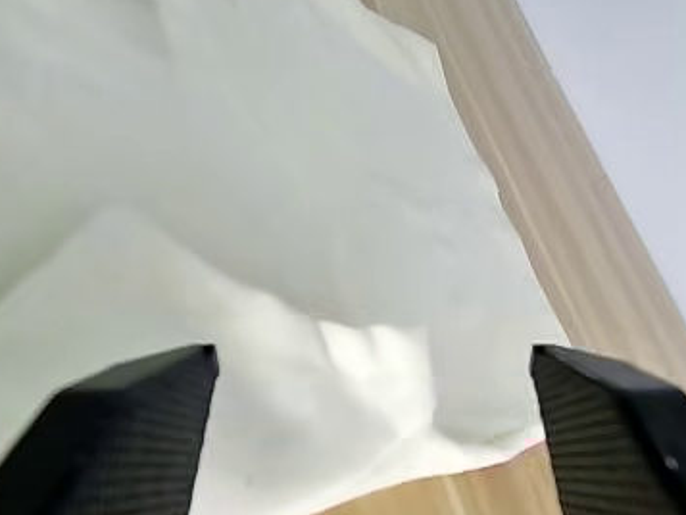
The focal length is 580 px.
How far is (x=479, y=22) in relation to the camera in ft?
2.018

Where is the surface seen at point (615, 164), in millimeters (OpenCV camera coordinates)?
(286, -96, 641)

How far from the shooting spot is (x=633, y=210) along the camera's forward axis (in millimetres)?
634

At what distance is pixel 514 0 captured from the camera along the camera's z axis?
2.236ft

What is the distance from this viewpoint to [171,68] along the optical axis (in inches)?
10.42

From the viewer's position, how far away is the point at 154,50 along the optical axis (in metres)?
0.261

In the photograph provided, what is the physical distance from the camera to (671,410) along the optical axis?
70mm

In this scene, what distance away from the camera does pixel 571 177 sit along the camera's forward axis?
0.596 meters

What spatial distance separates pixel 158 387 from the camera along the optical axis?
0.252ft

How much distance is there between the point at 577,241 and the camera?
54.3 cm
